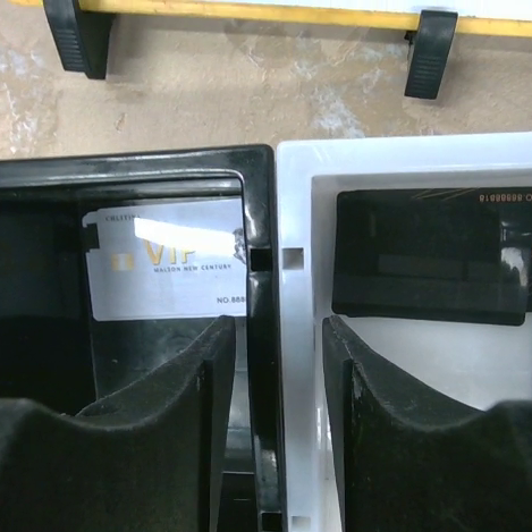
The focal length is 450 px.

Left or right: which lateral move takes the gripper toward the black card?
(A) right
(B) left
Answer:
(A) right
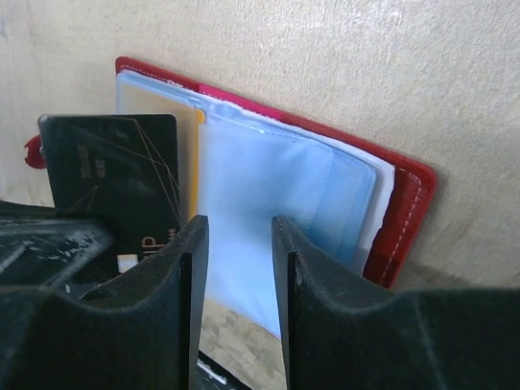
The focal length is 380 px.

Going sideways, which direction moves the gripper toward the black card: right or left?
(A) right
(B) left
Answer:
(B) left
